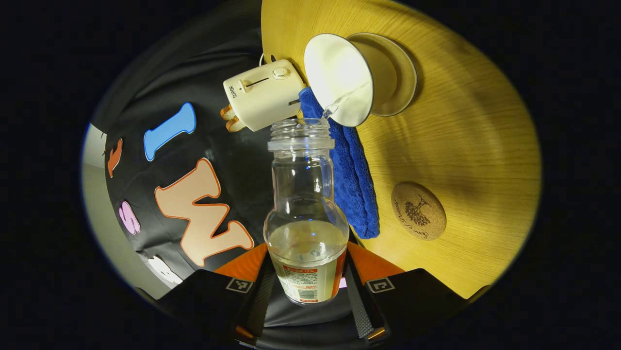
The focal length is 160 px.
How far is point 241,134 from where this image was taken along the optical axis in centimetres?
42.5

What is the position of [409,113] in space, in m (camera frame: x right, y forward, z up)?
(0.097, 0.116, 0.072)

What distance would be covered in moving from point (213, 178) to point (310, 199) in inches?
17.27

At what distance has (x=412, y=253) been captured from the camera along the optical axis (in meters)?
0.213

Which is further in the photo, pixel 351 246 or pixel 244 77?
pixel 244 77

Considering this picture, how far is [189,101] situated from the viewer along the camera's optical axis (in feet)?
1.093

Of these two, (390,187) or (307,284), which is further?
(390,187)

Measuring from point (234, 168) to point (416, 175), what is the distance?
0.450m

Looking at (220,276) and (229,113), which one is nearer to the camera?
(220,276)

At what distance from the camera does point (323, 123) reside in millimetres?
82

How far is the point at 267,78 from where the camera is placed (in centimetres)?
20.9

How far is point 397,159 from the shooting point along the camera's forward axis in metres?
0.167

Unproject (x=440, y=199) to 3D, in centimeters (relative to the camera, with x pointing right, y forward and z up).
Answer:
(13.7, 11.9, -2.4)

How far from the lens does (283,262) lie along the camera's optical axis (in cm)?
8.5

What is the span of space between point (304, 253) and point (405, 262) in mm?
310

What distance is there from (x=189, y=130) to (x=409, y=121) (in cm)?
57.4

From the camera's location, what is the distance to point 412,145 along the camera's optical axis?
0.436 feet
